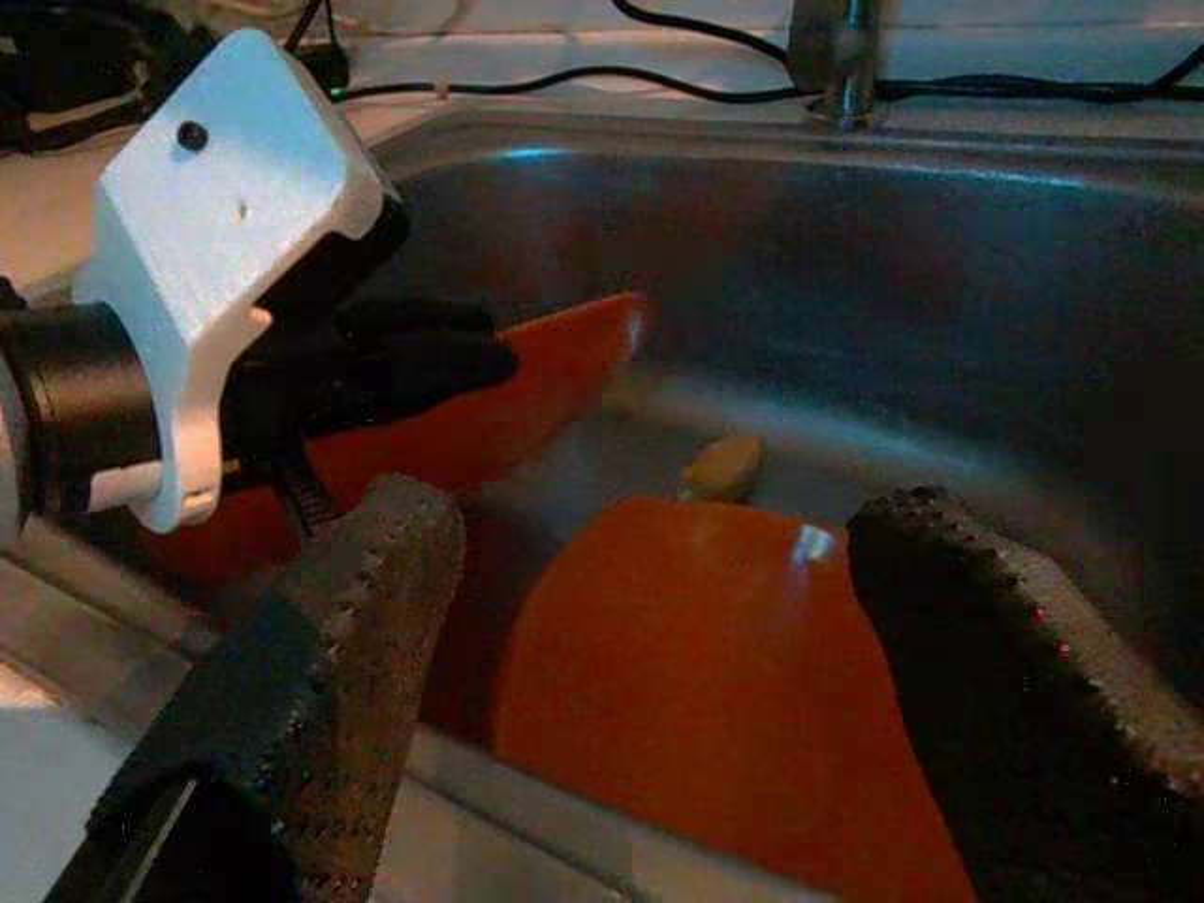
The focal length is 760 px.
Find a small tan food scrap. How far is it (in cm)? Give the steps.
Pixel: (721, 463)
Endpoints: (687, 465), (760, 470)
Apparent span = √((760 − 687)² + (470 − 465)²) = 73 px
True span ≈ 4.5 cm
Distance = focal length × true span / apparent span = 760 × 4.5 / 73 = 46.8 cm
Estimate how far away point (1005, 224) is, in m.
0.364
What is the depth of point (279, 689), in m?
0.061
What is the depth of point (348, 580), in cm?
7.3
